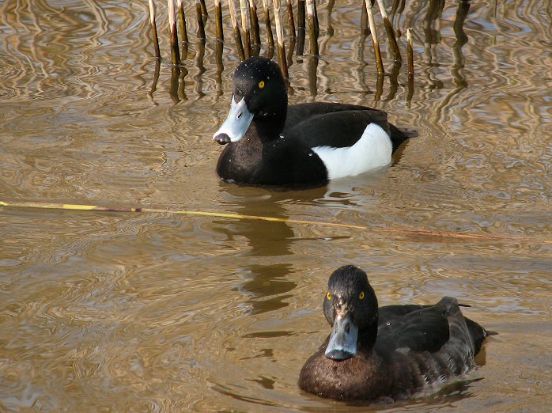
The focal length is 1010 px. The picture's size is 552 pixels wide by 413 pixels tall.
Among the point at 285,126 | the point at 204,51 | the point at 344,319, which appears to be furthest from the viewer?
the point at 204,51

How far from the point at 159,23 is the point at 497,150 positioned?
200 inches

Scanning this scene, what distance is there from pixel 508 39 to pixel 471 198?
442 centimetres

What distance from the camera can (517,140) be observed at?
335 inches

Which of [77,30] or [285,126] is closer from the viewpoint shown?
[285,126]

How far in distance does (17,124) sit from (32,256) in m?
2.76

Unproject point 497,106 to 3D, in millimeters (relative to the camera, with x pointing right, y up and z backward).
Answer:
(2037, 919, -9312)

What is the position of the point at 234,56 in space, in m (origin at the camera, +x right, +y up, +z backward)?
(-0.45, 1.61, -10.89)

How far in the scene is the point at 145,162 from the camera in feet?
26.6

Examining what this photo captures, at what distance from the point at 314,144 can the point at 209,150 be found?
932 millimetres

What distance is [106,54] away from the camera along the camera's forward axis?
10.9 m

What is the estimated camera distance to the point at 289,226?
702 cm

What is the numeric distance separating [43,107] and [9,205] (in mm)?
2232

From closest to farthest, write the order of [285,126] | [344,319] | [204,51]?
[344,319] < [285,126] < [204,51]

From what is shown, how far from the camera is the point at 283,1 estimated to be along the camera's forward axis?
1241cm

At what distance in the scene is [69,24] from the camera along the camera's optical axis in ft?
38.8

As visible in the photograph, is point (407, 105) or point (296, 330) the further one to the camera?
point (407, 105)

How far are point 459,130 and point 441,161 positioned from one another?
671 mm

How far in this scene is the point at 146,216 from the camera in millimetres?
7121

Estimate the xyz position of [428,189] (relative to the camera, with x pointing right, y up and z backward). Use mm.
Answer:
(1145, 128, -7629)

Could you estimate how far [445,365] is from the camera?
5035 millimetres

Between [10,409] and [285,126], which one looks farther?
[285,126]

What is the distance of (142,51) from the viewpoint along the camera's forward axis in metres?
11.1
